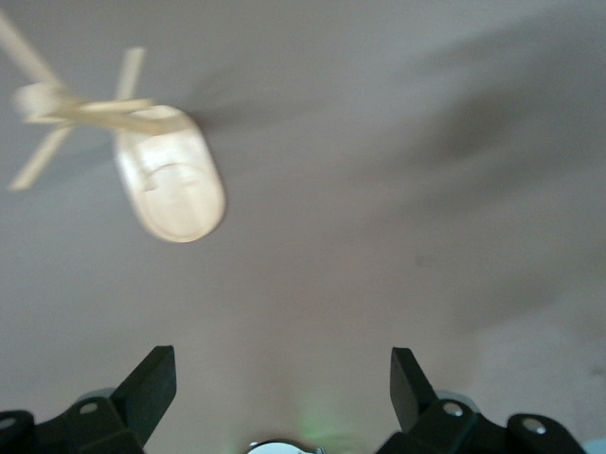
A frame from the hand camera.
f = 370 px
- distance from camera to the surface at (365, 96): 23.4 inches
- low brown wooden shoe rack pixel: Not visible
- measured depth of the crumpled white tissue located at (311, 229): Not in view
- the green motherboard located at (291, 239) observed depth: Can't see any green motherboard
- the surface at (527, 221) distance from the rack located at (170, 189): 24.7 inches
